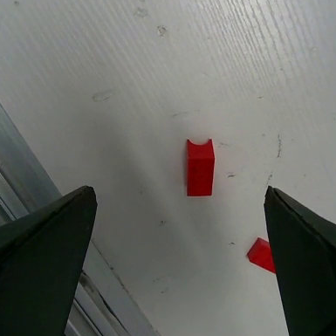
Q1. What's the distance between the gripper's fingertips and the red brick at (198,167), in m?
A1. 0.059 m

